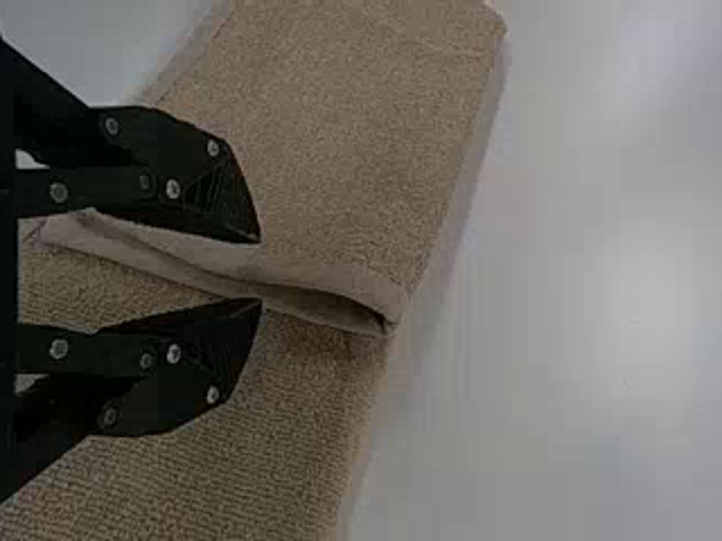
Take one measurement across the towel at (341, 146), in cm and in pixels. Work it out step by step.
True size ≈ 18.1 cm
Edges: (156, 89), (453, 181)
Size in the image = sqrt((453 - 156)^2 + (181 - 89)^2) = 311 px
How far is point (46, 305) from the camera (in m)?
0.211
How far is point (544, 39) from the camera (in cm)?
42.9
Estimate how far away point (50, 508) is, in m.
0.177
